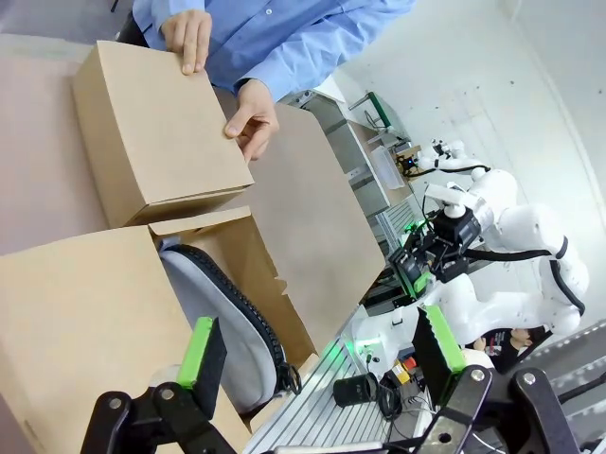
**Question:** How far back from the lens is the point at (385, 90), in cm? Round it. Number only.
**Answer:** 330

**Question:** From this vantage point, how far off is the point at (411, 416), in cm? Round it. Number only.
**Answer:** 106

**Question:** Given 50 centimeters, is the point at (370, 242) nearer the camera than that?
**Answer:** nope

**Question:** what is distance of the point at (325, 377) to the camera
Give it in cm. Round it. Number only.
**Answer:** 85

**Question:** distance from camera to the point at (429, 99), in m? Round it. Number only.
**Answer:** 3.16

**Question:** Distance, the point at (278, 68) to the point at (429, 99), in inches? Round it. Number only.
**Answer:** 122

